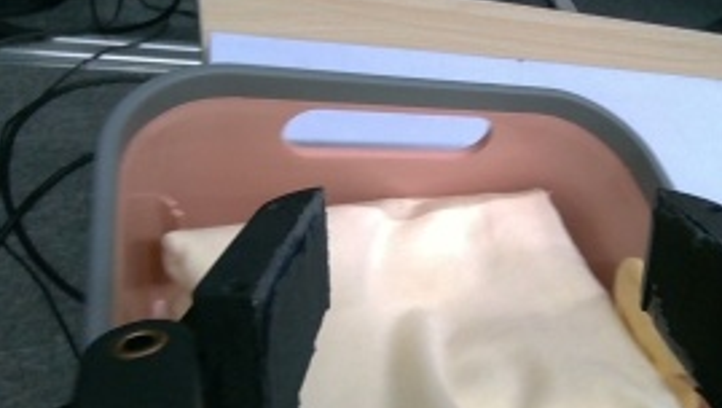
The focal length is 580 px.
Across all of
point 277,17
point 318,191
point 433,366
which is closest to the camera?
point 318,191

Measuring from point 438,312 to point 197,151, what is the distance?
108mm

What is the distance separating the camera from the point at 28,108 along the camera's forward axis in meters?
1.14

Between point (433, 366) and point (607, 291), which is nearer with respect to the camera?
point (433, 366)

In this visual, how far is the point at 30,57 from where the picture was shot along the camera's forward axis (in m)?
1.20

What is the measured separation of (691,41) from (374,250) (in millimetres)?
455

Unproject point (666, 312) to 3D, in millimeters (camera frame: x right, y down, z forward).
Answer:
(50, 18, 91)

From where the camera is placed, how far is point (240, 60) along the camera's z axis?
1.076 ft

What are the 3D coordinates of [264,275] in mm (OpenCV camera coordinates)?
(-12, 9, 74)

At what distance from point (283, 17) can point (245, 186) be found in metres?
0.20

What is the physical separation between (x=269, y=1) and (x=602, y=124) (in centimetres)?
25.4

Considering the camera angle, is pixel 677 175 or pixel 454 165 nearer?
pixel 454 165

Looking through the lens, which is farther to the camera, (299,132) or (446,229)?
(299,132)

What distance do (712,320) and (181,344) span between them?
0.07 meters

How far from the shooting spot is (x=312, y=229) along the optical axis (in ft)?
0.30

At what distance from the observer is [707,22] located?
6.675ft

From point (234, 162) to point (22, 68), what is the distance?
3.809ft

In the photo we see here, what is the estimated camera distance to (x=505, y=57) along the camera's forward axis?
0.43 m

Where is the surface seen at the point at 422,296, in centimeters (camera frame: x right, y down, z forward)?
(2.5, 3.7, 23.4)

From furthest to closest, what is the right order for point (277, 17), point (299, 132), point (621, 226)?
point (277, 17) → point (299, 132) → point (621, 226)

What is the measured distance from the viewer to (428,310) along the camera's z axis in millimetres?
231

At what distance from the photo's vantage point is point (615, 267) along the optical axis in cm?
23.3

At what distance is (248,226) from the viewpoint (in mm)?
88
